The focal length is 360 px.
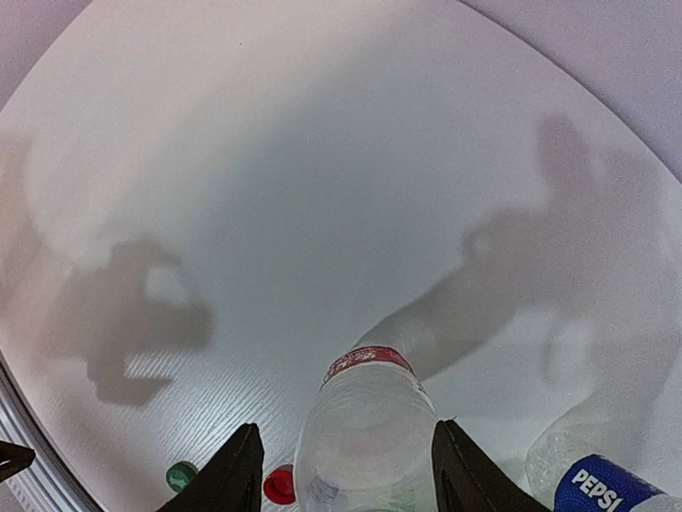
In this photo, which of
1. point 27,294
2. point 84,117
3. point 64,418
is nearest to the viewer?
point 64,418

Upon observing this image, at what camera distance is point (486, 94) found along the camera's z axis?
1.018 feet

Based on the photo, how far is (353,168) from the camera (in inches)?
12.18

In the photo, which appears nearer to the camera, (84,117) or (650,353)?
(650,353)

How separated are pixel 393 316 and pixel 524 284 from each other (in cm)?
11.6

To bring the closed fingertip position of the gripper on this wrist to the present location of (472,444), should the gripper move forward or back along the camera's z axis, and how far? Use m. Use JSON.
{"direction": "back", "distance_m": 0.017}

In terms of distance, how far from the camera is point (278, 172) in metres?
0.32

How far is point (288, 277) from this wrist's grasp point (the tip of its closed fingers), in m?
0.21

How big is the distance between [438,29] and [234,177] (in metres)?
0.26

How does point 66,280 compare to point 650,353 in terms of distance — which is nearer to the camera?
point 650,353

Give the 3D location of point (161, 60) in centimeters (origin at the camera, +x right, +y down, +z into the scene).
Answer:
(-21.5, -23.0, 35.3)

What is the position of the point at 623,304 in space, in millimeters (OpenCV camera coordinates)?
(263, 47, 268)

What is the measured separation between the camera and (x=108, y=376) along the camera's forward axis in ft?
0.98

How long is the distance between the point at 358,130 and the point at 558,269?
0.712 feet

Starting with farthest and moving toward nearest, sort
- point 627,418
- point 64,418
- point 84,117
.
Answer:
point 84,117 → point 64,418 → point 627,418

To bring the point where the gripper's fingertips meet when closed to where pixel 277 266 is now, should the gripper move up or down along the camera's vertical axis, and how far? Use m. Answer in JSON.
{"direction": "up", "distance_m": 0.043}

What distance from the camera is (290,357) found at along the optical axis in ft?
0.95

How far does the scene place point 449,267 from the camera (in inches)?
11.39

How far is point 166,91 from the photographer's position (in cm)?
34.3

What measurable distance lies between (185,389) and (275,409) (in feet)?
0.28

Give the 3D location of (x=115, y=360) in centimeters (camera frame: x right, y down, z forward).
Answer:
(-22.5, 10.4, 30.2)

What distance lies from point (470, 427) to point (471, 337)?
3.03 inches

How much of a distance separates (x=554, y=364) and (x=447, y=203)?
17.0 cm

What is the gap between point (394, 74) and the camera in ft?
1.05

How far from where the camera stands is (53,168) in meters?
0.35

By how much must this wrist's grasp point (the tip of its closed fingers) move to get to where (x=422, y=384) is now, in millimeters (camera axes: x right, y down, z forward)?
(63, 52, 184)
